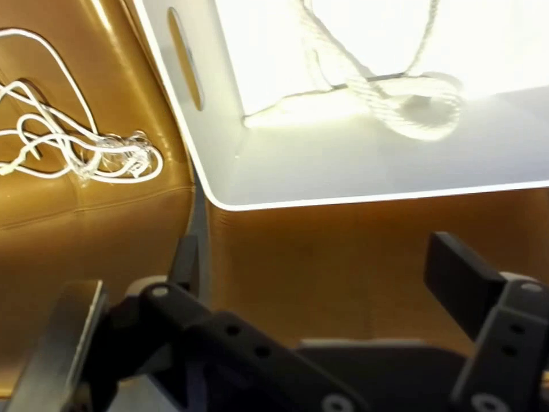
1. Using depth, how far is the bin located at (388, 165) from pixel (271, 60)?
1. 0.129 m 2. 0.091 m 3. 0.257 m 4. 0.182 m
4.
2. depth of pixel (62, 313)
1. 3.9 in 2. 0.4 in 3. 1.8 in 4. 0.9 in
1.
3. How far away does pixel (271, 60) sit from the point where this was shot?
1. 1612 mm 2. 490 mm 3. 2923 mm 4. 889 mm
2.
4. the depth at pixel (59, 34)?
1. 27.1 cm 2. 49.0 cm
2.
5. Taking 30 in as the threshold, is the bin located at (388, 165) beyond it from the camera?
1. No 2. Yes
1.
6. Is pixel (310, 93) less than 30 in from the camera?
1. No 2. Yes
2.
